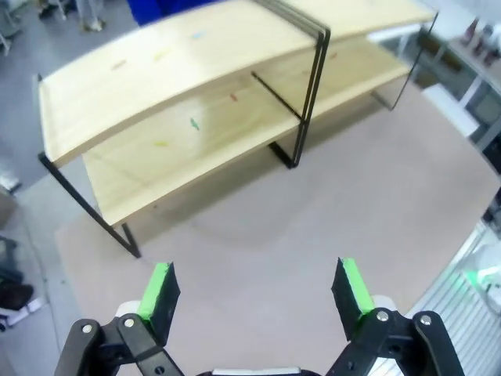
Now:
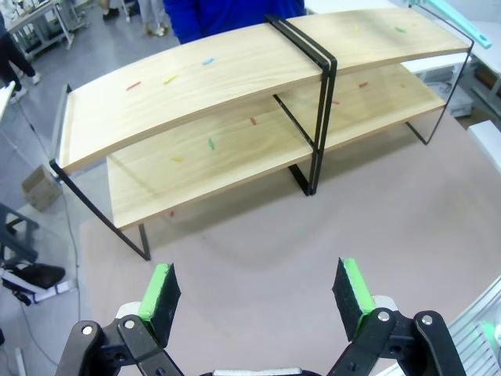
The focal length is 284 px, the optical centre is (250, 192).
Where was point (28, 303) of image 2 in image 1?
[3, 329]
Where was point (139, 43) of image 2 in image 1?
[78, 40]
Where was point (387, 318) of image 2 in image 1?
on the gripper
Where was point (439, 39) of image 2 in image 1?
[407, 11]
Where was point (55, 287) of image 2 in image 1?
[26, 306]
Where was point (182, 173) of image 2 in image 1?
[169, 158]
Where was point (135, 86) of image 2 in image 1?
[120, 65]
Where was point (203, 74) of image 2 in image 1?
[197, 47]
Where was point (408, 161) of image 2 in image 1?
[378, 127]
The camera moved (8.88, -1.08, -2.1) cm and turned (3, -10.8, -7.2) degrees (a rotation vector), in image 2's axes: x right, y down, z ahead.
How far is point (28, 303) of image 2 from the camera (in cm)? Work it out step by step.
In image 1: (3, 329)
Lens distortion: too large to triangulate
Depth ≈ 132.6 cm
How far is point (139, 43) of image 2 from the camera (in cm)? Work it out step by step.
In image 1: (78, 40)
Lens distortion: too large to triangulate
Depth ≈ 286.5 cm
